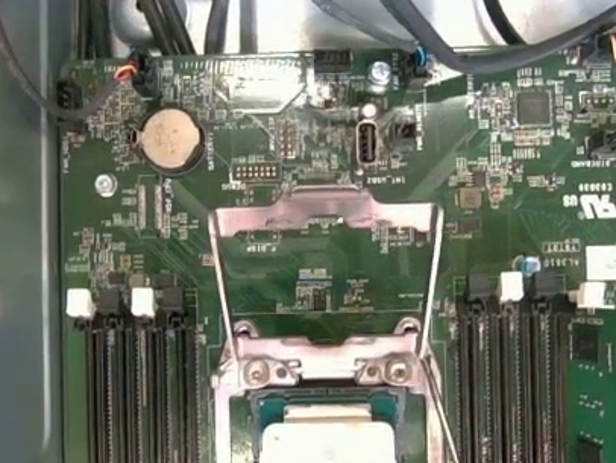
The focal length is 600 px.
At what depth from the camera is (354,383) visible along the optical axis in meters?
0.195

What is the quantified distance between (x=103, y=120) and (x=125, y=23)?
0.044 m

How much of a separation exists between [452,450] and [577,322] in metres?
0.057

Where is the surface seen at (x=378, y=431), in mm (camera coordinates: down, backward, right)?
(64, -190, 23)

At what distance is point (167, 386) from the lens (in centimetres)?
19.9

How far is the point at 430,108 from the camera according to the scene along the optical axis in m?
0.207

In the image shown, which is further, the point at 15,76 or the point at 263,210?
the point at 263,210

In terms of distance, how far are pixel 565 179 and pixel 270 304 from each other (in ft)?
0.353

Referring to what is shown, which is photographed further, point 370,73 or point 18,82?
point 370,73

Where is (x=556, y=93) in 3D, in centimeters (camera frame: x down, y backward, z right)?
(-4.7, -20.7, 8.4)

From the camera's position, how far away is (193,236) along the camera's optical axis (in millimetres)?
205

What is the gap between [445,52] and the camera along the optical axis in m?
0.185

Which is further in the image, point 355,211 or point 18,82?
point 355,211

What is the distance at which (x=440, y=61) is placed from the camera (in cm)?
18.9

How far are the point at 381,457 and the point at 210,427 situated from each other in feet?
0.189

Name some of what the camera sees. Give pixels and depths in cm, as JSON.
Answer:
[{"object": "thin silvery metal cpu cover", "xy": [323, 220], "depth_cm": 20.4}, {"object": "small flat square cpu", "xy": [331, 442], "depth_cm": 19.0}]

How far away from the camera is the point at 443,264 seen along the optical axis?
7.97 inches

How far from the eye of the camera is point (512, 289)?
183 mm
